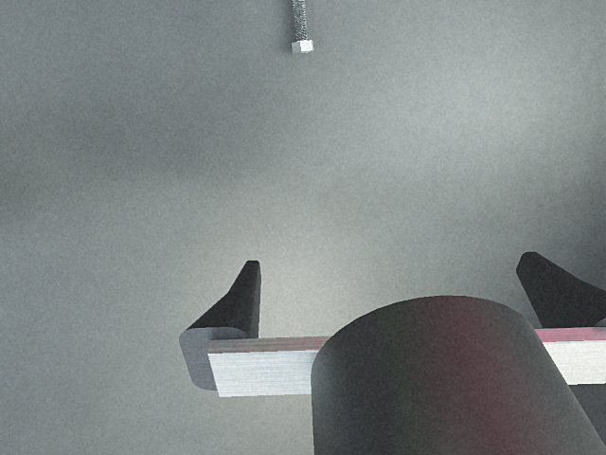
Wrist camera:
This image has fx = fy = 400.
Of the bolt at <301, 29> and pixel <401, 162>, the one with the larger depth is pixel <401, 162>.
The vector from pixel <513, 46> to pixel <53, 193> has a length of 25.7 cm.
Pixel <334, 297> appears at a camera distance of 24.9 cm.
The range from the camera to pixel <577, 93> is 26.2 cm.
